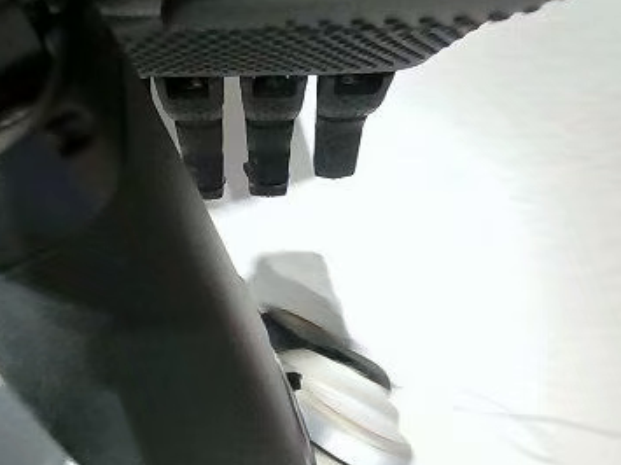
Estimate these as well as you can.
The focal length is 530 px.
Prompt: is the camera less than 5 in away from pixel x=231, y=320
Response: yes

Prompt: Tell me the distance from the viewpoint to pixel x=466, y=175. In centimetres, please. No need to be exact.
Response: Depth: 60 cm.

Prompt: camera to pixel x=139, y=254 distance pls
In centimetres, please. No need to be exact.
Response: Roughly 6 cm from the viewpoint.

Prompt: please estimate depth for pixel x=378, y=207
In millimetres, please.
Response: About 593 mm.

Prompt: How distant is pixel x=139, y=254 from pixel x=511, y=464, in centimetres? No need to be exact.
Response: Best guess: 62 cm.

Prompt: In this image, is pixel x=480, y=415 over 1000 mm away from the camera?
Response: no

